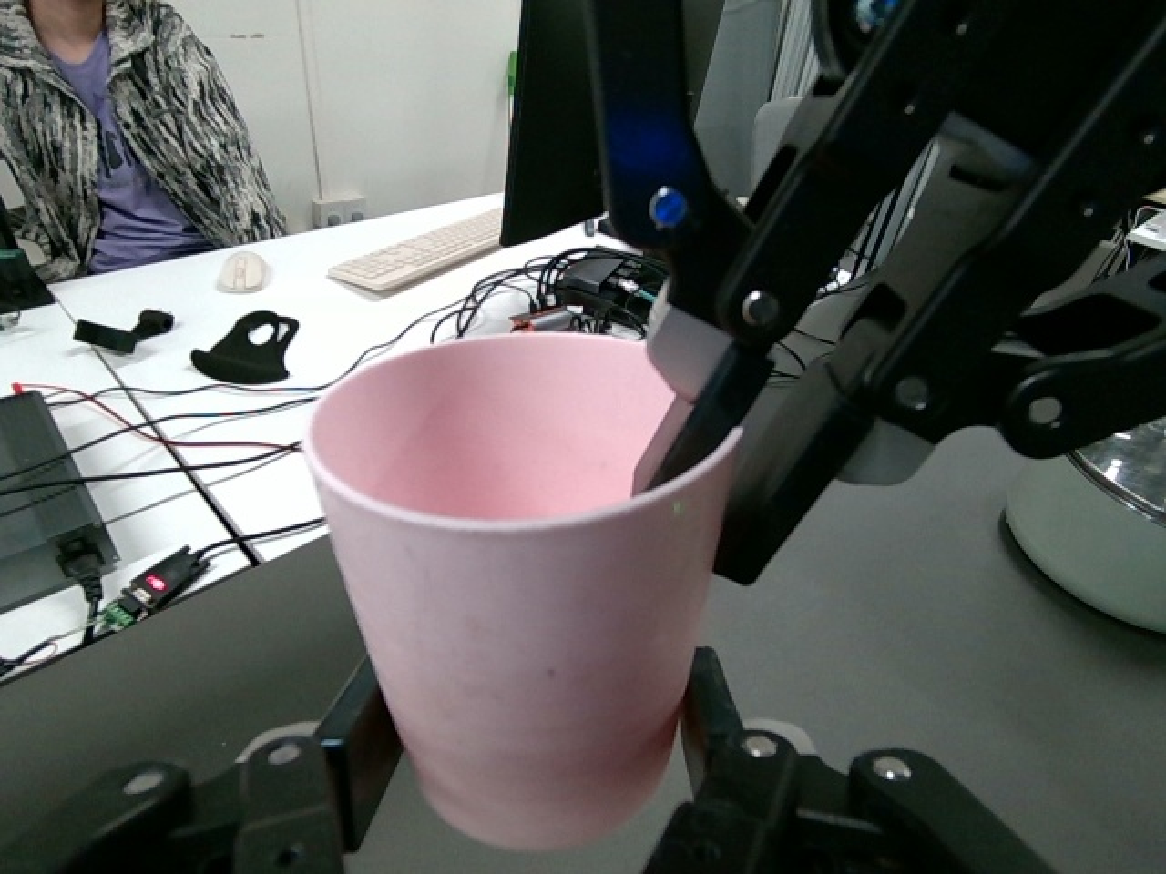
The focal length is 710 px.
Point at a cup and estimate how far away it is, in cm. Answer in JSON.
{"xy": [529, 596], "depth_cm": 9.1}
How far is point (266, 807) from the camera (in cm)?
9.7
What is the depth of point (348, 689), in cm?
13.8
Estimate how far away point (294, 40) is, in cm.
202.6
